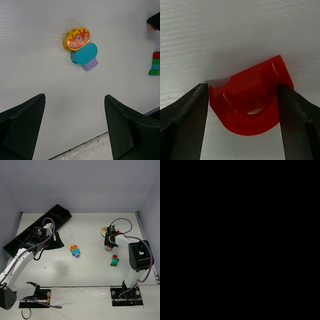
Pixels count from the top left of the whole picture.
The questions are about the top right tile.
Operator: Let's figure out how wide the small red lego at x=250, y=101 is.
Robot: About 5.0 centimeters
